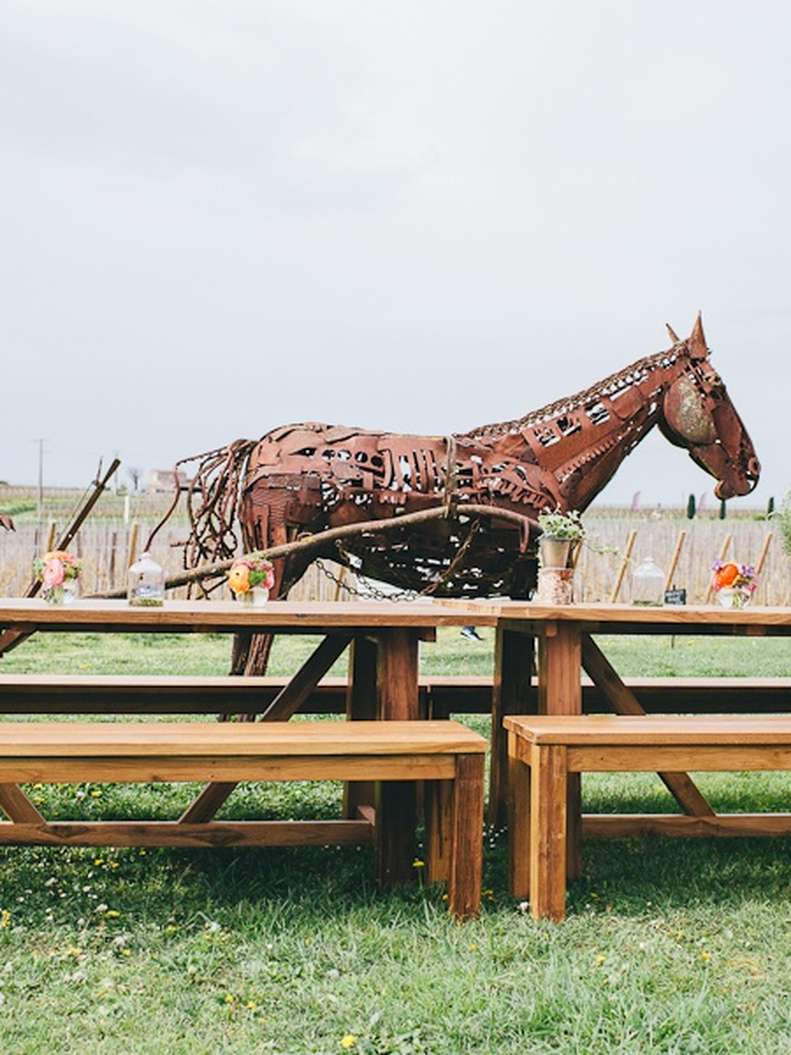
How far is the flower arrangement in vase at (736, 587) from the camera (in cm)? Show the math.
Opposite edges: (710, 584), (756, 584)
Physical span ≈ 18.4 cm
Apparent span = 756 − 710 = 46 px
Focal length ≈ 1230 px
Depth = focal length × physical span / apparent span = 1230 × 18.4 / 46 = 492.0 cm
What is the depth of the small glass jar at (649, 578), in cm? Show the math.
Opposite edges: (648, 556), (648, 605)
Physical span ≈ 19.4 cm
Apparent span = 605 − 556 = 49 px
Depth = focal length × physical span / apparent span = 1230 × 19.4 / 49 = 487.0 cm
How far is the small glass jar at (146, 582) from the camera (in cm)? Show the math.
Opposite edges: (146, 551), (146, 606)
Physical span ≈ 20.1 cm
Apparent span = 606 − 551 = 55 px
Depth = focal length × physical span / apparent span = 1230 × 20.1 / 55 = 449.5 cm
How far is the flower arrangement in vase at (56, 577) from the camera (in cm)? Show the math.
Opposite edges: (59, 550), (59, 604)
Physical span ≈ 20.1 cm
Apparent span = 604 − 550 = 54 px
Depth = focal length × physical span / apparent span = 1230 × 20.1 / 54 = 457.8 cm
